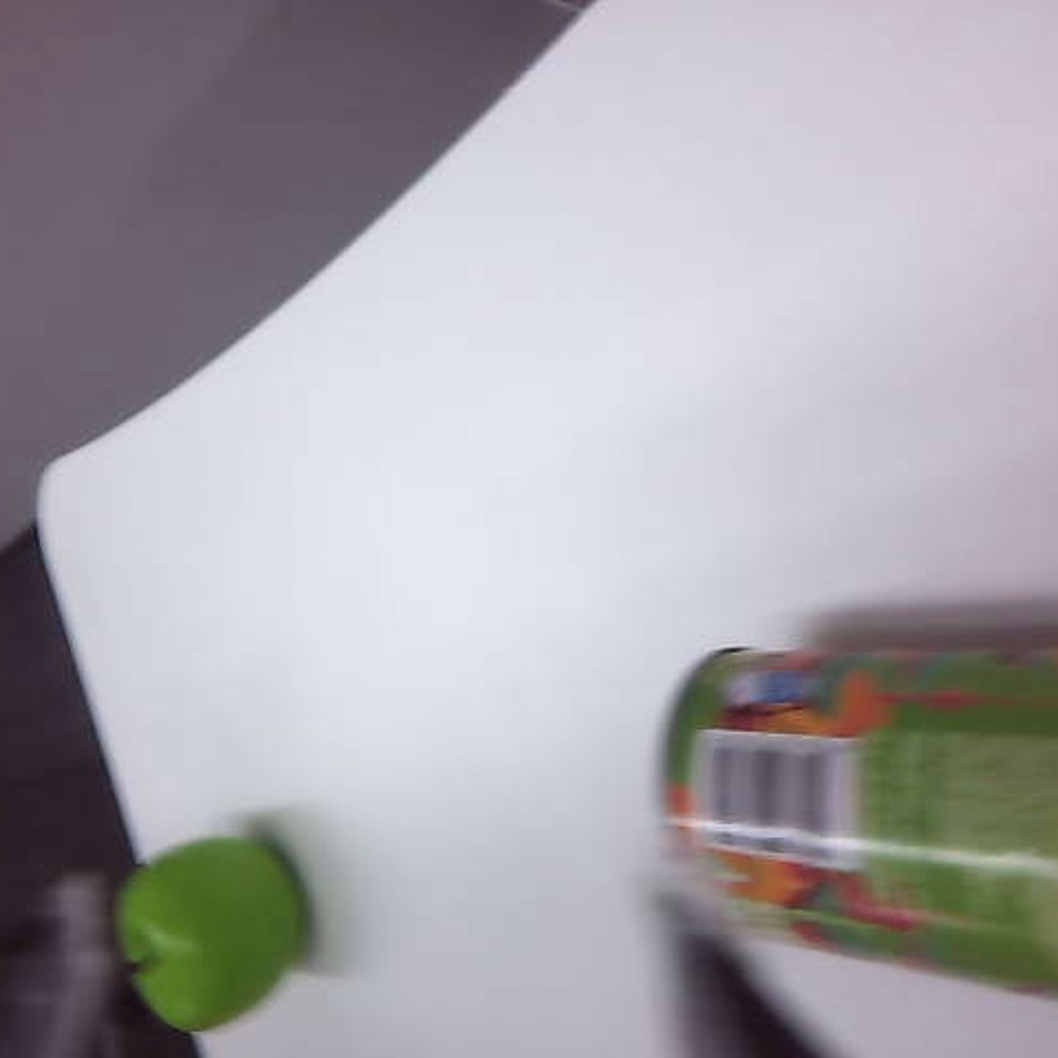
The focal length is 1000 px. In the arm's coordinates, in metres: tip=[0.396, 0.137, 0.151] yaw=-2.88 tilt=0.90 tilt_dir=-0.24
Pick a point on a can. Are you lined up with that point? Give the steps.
Can: at (918, 829)
Going straight down, the gripper lands at: (995, 640)
Error right in the picture ≈ 0.001 m
Error up in the picture ≈ -0.030 m
Picture right, in the arm's axes = (cos(yaw), sin(yaw)) = (cos(-2.88), sin(-2.88)) = (-0.966, -0.259)
Picture up, in the arm's axes = (-sin(yaw), cos(yaw)) = (0.259, -0.966)
Move = error right × picture right + error up × picture up = 0.001 × (-0.966, -0.259) + (-0.030) × (0.259, -0.966) = (-0.009, 0.029) m
New position = tip + move = (0.396, 0.137) + (-0.009, 0.029) = (0.387, 0.166) m
Distance to move = √((-0.009)² + 0.029²) = 0.030 m
Lined up (within 0.02 m)? 0.030 ≥ 0.02, so no
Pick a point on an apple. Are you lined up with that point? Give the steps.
Apple: at (212, 929)
Going straight down, the gripper lands at: (995, 640)
Error right in the picture ≈ -0.285 m
Error up in the picture ≈ -0.186 m
Picture right, in the arm's axes = (cos(yaw), sin(yaw)) = (cos(-2.88), sin(-2.88)) = (-0.966, -0.259)
Picture up, in the arm's axes = (-sin(yaw), cos(yaw)) = (0.259, -0.966)
Move = error right × picture right + error up × picture up = -0.285 × (-0.966, -0.259) + (-0.186) × (0.259, -0.966) = (0.227, 0.253) m
New position = tip + move = (0.396, 0.137) + (0.227, 0.253) = (0.623, 0.390) m
Distance to move = √(0.227² + 0.253²) = 0.340 m
Lined up (within 0.02 m)? 0.340 ≥ 0.02, so no
